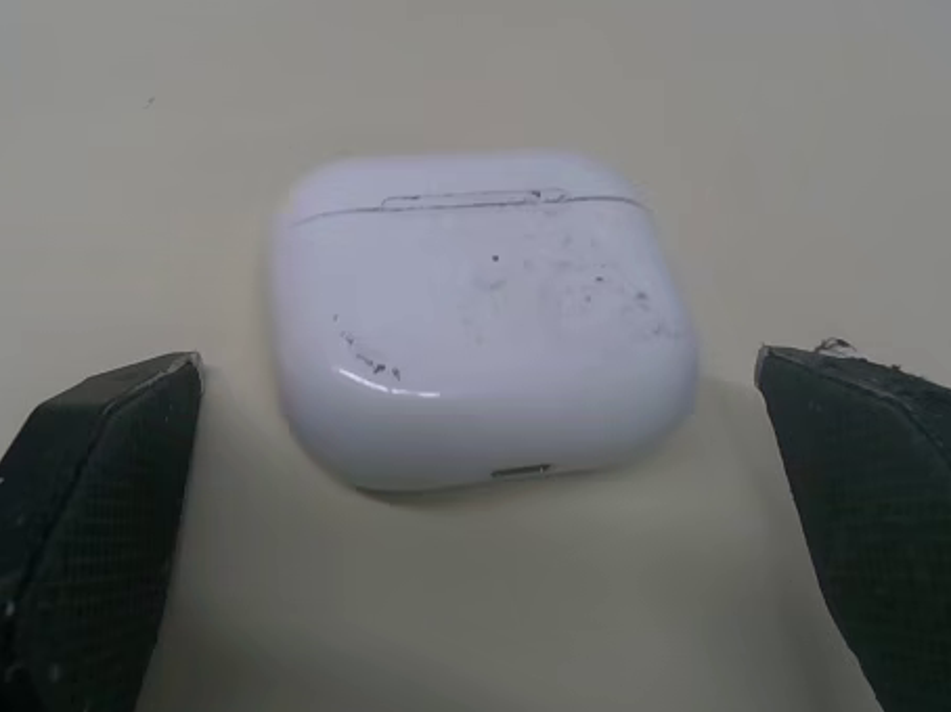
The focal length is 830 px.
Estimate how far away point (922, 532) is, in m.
0.07
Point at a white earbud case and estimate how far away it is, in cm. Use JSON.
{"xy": [478, 317], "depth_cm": 9.5}
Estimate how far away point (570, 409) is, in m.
0.09
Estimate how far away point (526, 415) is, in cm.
9.2
